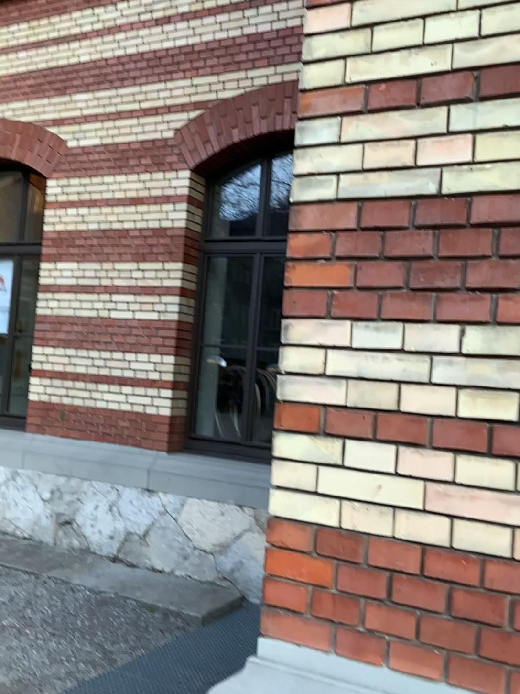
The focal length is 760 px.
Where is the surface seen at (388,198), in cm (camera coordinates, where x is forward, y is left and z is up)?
(178, -30, 35)

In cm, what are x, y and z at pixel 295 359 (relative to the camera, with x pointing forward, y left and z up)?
(185, -9, -3)

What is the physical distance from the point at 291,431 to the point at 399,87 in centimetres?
85

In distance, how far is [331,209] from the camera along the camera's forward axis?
1838 millimetres

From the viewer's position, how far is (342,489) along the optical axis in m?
1.78

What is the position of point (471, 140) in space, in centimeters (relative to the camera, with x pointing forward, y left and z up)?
(170, -47, 46)

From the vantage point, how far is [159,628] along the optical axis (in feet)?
15.3

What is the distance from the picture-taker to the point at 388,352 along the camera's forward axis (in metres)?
1.75

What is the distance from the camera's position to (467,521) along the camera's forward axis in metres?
1.64

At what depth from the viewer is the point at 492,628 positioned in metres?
1.60

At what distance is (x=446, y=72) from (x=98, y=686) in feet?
11.3

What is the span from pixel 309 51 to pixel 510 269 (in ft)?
2.49

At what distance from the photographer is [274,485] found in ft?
6.18

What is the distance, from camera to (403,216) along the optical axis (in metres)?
1.76

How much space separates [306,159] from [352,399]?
602 millimetres

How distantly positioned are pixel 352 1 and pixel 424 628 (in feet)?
4.83

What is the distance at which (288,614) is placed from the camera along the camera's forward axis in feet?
5.96
